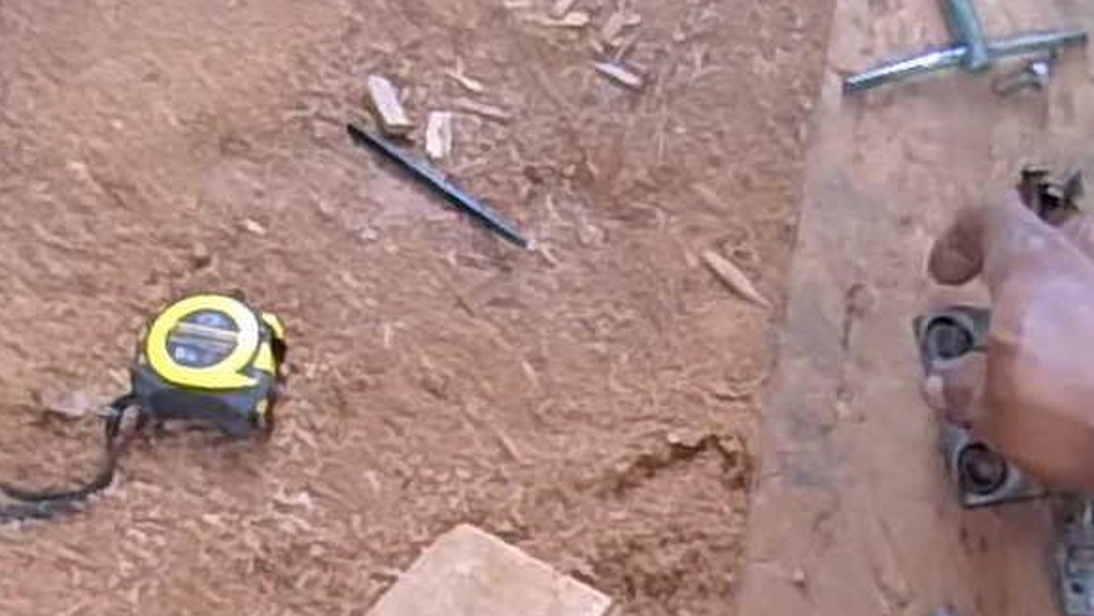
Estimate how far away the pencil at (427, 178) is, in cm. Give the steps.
Edges: (351, 122), (530, 249)
Physical size parallel to the image plane ~ 12.7 cm
Size in pixels = sqrt((530 - 351)**2 + (249 - 122)**2) = 219 px
Focal length ~ 1380 px
Distance = focal length * physical size / size in pixels = 1380 * 12.7 / 219 = 80.0 cm
